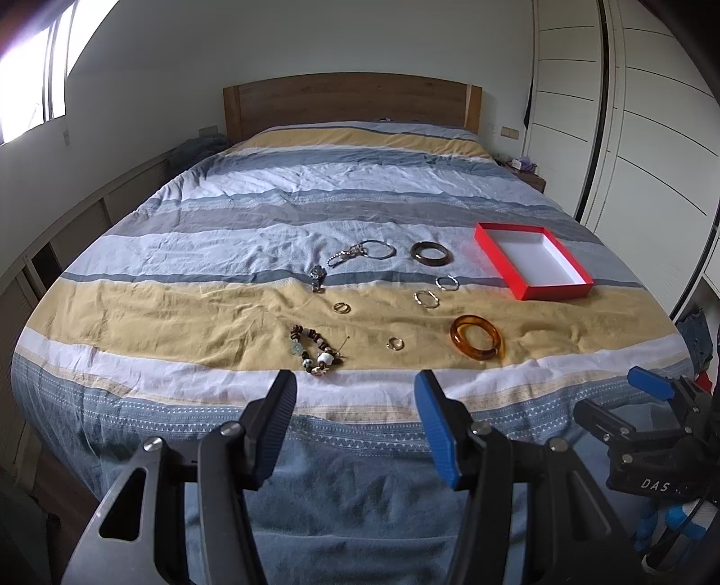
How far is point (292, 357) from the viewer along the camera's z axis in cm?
32.1

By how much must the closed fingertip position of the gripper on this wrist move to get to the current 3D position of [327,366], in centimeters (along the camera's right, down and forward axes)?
(-3.3, 3.8, 18.3)

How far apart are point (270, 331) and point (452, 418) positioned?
0.308 meters

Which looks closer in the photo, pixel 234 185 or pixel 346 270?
pixel 346 270

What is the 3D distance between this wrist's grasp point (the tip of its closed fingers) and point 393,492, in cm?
14.7

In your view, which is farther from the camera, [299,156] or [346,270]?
[299,156]

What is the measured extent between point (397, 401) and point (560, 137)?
6.941 ft

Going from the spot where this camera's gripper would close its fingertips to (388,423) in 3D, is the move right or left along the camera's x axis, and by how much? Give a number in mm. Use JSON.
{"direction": "right", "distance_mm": 33}

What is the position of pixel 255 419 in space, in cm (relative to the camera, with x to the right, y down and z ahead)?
(-3.3, 3.8, 8.1)

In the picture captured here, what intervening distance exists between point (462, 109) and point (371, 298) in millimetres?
1943

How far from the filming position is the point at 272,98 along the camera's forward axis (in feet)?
4.862

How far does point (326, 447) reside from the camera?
0.224 meters

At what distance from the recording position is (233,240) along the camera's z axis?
537mm

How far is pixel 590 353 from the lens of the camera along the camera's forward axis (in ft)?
1.036

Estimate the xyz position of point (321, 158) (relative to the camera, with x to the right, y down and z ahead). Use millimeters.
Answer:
(-154, -640, 1102)

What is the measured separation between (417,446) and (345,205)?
0.588 meters

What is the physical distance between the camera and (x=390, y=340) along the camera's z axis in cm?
34.4

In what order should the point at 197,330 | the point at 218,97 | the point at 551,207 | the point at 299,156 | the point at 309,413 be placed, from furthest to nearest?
the point at 218,97, the point at 299,156, the point at 551,207, the point at 197,330, the point at 309,413

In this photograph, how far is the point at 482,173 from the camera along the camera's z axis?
1.075 meters

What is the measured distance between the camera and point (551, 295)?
399 millimetres

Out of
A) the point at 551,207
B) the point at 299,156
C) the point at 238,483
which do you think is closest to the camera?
the point at 238,483

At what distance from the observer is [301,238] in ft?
1.748

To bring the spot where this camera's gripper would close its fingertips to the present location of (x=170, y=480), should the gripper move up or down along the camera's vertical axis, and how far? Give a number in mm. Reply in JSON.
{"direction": "down", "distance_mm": 16}

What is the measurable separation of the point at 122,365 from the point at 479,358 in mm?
500

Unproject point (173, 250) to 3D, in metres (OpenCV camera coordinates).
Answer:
(-0.406, -0.116, 0.511)

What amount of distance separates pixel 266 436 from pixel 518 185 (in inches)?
50.06

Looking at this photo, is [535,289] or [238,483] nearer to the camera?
[238,483]
